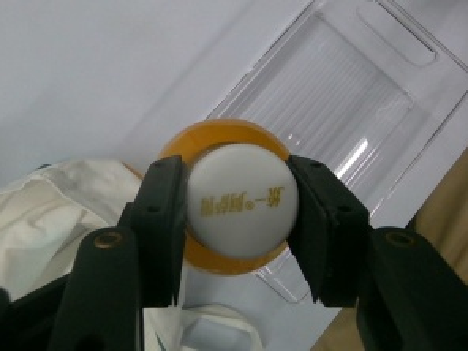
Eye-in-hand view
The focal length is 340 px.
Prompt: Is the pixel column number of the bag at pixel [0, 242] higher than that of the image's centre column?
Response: no

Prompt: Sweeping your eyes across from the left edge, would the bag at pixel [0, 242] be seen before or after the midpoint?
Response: before

